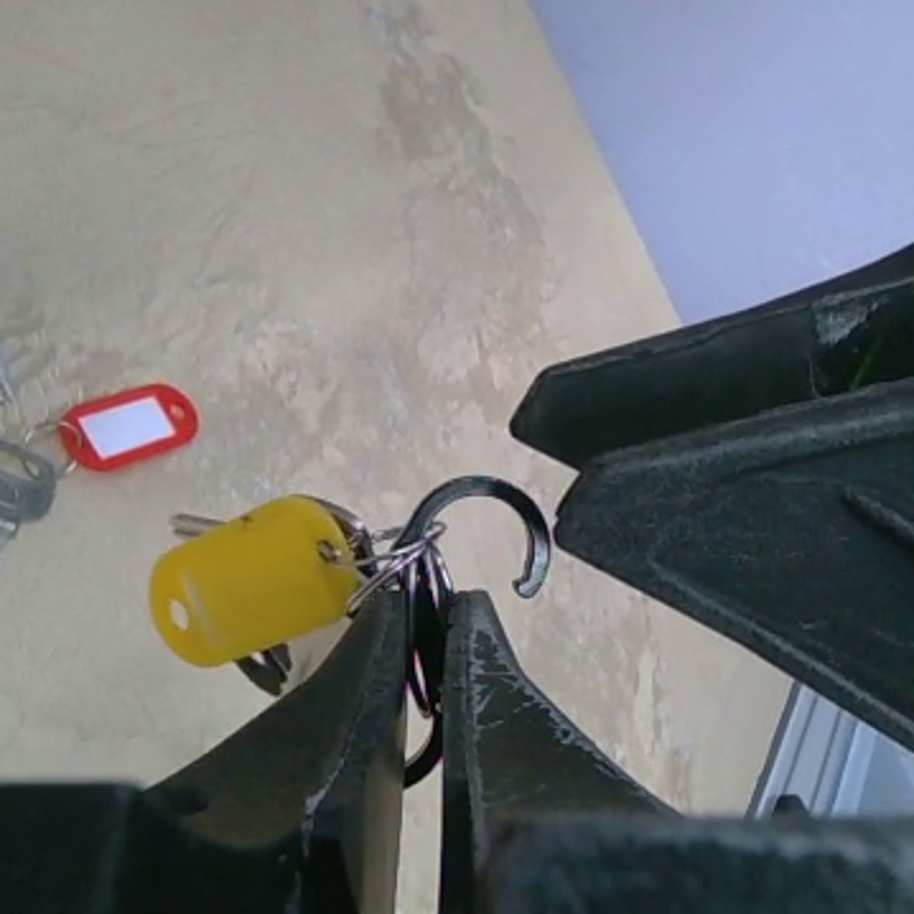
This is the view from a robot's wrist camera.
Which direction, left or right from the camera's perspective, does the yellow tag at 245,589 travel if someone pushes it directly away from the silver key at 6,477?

Right

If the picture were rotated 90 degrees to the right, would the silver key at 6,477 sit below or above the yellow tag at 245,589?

Above

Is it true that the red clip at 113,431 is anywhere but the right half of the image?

Yes

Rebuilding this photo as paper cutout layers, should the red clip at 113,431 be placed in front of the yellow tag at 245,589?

No

